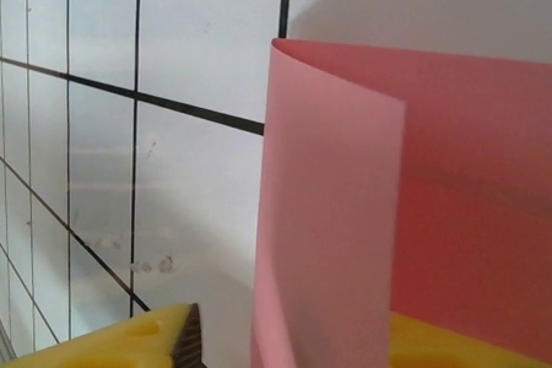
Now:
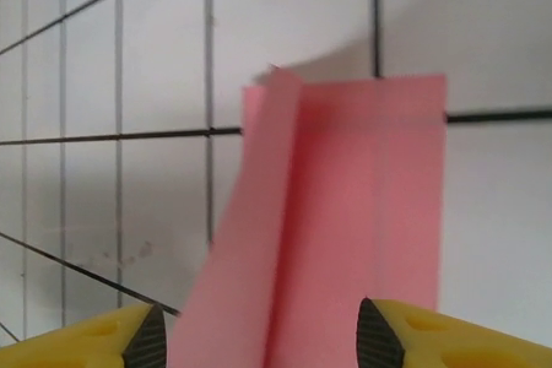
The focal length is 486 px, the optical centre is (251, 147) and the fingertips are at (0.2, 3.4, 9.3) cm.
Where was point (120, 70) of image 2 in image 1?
out of view
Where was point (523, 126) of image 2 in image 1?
out of view
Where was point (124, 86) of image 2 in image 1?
[143, 15]
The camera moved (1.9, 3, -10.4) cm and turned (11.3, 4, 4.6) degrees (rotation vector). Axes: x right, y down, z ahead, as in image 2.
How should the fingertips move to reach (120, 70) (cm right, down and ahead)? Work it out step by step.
In image 1: out of view, so can't triangulate
Depth ≈ 32.1 cm
Right of the camera = (x - centre x) × depth / focal length = (120 - 251) × 32.1 / 486 = -8.7 cm
Down from the camera = (y - centre y) × depth / focal length = (70 - 147) × 32.1 / 486 = -5.1 cm
From the fingertips = (right, down, depth) - fingertips = (-8.7, -5.1, 32.1) - (0.2, 3.4, 9.3) = (-8.9, -8.5, 22.8) cm
Between the fingers? no
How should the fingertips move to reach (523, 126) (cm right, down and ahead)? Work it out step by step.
In image 1: out of view, so can't triangulate
Depth ≈ 13.8 cm
Right of the camera = (x - centre x) × depth / focal length = (523 - 251) × 13.8 / 486 = 7.7 cm
Down from the camera = (y - centre y) × depth / focal length = (126 - 147) × 13.8 / 486 = -0.6 cm
From the fingertips = (right, down, depth) - fingertips = (7.7, -0.6, 13.8) - (0.2, 3.4, 9.3) = (7.5, -4.0, 4.5) cm
Between the fingers? no
